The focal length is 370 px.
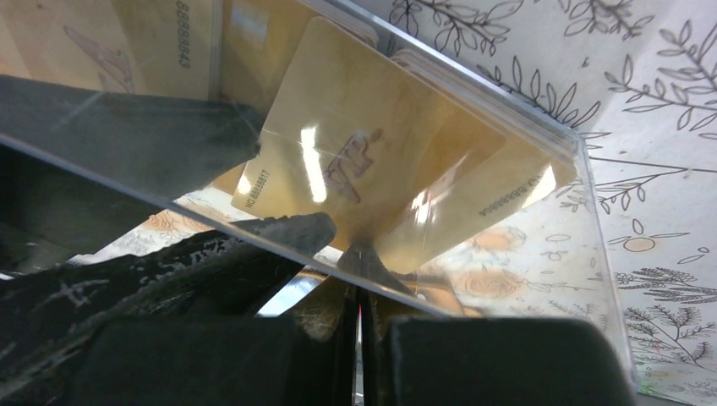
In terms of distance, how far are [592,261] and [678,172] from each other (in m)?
0.054

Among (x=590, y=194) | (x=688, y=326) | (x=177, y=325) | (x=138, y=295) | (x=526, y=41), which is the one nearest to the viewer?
(x=177, y=325)

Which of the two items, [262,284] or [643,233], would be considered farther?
[643,233]

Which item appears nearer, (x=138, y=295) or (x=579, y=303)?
(x=138, y=295)

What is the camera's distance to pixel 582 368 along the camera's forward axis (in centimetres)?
3.1

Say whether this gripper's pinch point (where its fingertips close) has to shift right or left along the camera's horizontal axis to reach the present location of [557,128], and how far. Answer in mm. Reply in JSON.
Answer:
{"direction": "right", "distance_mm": 53}

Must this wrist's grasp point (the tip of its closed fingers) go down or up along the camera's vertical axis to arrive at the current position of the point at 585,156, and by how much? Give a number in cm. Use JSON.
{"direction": "up", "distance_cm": 3.2}

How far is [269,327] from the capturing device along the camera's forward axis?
0.111ft

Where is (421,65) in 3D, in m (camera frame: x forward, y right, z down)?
(0.093, 0.015, -0.036)

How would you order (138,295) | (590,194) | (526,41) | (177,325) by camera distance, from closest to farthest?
(177,325)
(138,295)
(526,41)
(590,194)

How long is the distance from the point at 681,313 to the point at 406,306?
149 millimetres

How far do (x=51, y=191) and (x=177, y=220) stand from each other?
0.395 ft

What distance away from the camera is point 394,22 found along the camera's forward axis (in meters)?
0.084

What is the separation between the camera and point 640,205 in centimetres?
11.2

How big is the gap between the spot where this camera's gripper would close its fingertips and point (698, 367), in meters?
0.202

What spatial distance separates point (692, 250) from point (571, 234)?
0.123ft

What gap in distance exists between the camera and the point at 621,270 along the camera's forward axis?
14.2 centimetres

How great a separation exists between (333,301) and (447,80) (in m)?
0.063

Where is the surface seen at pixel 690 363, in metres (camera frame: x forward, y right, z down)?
(0.195, 0.177, 0.084)

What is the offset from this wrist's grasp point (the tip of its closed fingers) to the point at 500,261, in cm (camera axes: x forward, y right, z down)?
(0.8, 6.1, 0.5)

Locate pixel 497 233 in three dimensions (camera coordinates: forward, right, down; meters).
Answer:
(0.142, 0.053, 0.010)

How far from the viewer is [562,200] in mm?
120

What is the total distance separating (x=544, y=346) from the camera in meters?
0.033

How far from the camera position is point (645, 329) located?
6.94 inches

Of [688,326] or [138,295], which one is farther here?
[688,326]

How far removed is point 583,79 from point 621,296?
11.7 cm

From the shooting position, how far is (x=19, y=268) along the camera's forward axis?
0.305 ft
